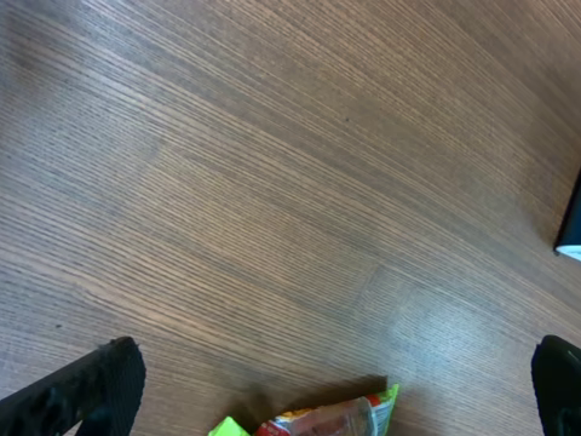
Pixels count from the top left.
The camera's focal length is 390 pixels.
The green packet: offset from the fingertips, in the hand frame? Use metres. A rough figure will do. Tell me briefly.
You'd move 0.01 meters to the right, 0.17 meters down and 0.11 meters forward.

